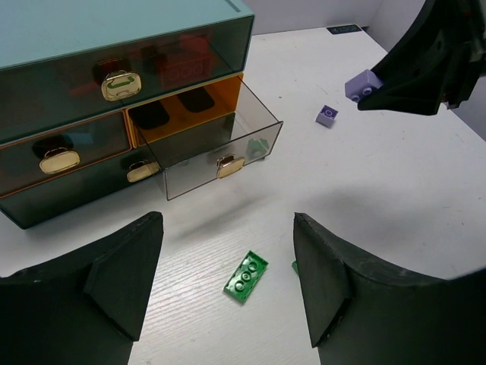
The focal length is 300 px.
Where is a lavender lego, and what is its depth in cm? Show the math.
Position in the image: (360, 87)
Endpoints: (356, 77), (368, 95)
Span in pixels = √((368 - 356)² + (95 - 77)²) = 22 px
Actual span ≈ 2.3 cm
Depth = focal length × actual span / span in pixels = 300 × 2.3 / 22 = 31.4 cm
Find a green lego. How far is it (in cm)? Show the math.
Position in the image: (248, 273)
Endpoints: (232, 297), (259, 257)
Span in pixels = √((259 - 232)² + (297 - 257)²) = 48 px
Actual span ≈ 6.6 cm
Depth = focal length × actual span / span in pixels = 300 × 6.6 / 48 = 41.2 cm
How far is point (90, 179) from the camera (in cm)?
39.0
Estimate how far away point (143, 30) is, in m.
0.28
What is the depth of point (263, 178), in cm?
50.2
